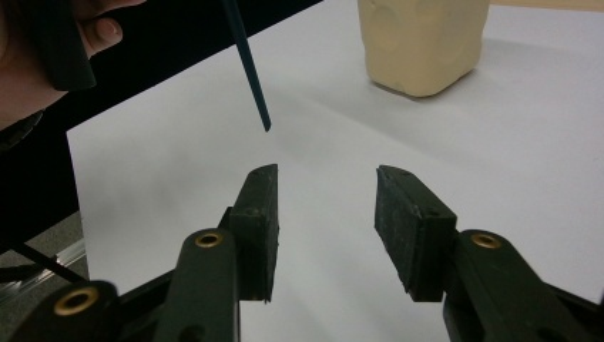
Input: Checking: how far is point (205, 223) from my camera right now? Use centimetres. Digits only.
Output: 22.6
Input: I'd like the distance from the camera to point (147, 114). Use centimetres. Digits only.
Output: 38.3
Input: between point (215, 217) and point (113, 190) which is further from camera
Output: point (113, 190)
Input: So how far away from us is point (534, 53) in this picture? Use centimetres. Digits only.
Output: 27.3
